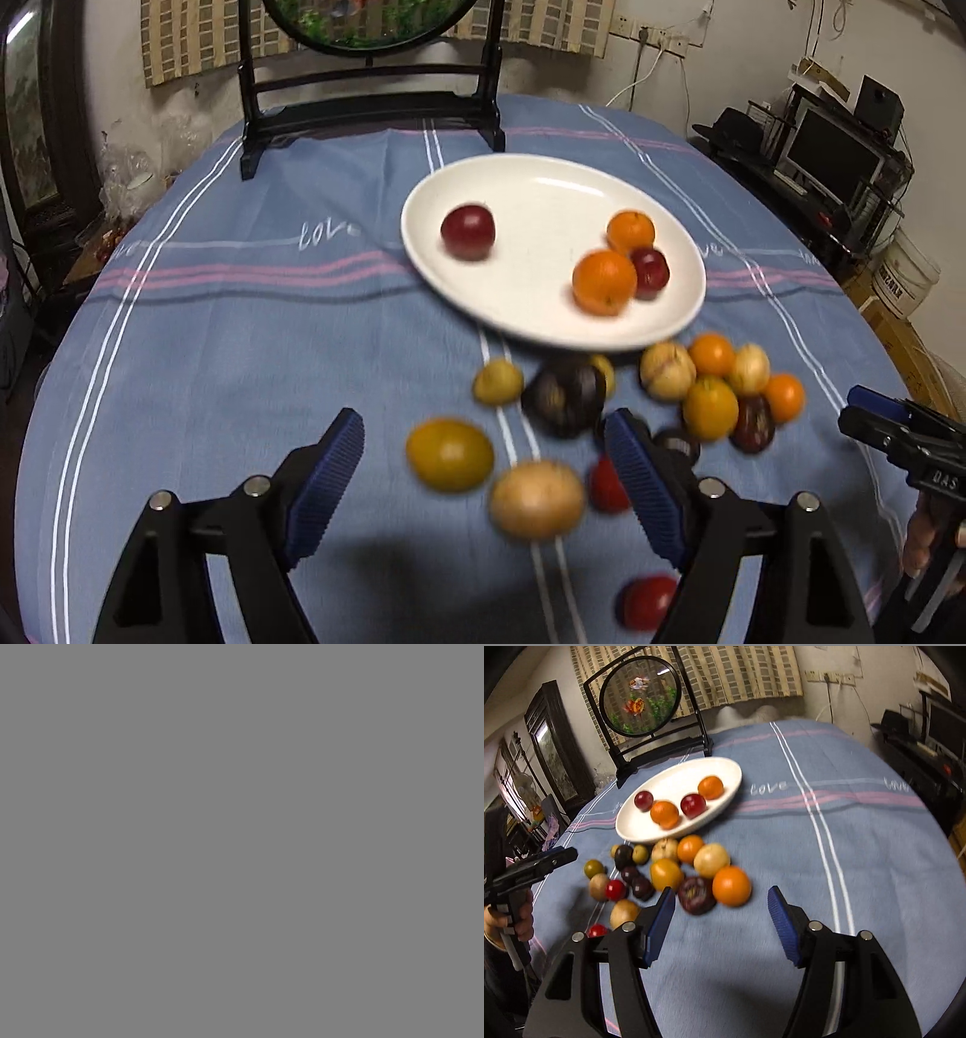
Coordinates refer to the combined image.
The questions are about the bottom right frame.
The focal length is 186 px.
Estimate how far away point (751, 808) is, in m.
0.273
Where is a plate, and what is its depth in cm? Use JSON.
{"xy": [629, 827], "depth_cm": 32.2}
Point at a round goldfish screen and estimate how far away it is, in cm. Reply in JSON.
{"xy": [641, 696], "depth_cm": 40.6}
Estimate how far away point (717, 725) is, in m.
1.029
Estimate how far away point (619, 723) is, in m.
0.467
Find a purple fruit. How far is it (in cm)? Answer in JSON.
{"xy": [696, 895], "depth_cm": 17.9}
